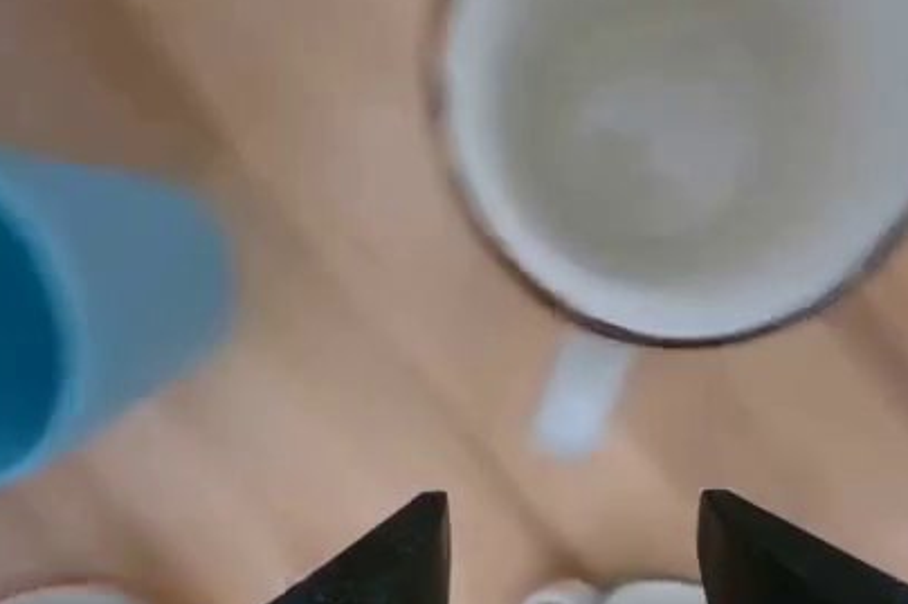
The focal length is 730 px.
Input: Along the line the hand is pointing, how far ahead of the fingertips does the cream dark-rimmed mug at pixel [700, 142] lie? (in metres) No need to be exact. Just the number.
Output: 0.15
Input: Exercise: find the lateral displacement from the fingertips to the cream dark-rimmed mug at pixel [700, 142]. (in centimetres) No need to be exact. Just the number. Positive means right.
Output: 5
